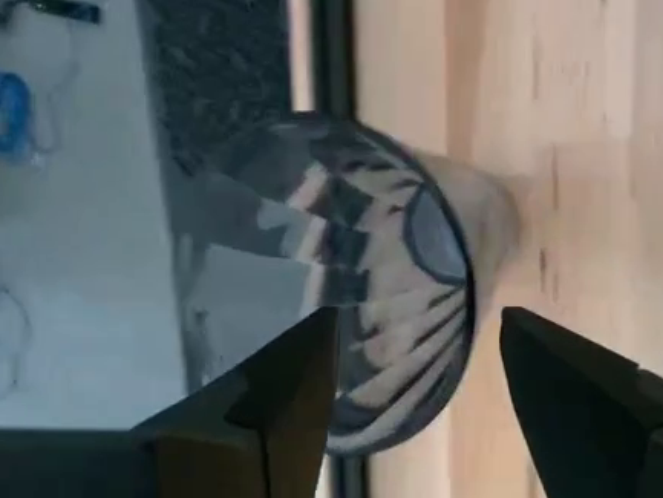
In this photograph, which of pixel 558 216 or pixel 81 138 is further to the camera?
pixel 81 138

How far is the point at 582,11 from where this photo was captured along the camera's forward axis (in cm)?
22.0

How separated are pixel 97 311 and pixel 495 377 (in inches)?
65.41

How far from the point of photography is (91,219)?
164.5 centimetres

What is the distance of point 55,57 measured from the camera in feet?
5.333

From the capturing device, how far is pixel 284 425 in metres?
0.066

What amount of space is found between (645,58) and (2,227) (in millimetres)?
2113

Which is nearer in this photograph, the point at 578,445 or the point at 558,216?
the point at 578,445

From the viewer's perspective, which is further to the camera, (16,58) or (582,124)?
(16,58)

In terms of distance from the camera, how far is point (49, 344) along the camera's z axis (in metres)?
1.833

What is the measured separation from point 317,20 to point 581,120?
0.148m

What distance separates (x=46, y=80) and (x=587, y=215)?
72.19 inches

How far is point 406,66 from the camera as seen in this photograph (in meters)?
0.266

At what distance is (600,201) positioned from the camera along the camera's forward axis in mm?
227

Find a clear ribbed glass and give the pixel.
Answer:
(346, 270)

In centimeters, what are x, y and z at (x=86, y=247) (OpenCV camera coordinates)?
(-78.1, -0.5, 167.3)

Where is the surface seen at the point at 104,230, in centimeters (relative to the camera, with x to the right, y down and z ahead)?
(-70.1, -5.8, 162.0)

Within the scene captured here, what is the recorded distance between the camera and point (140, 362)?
1.618 metres
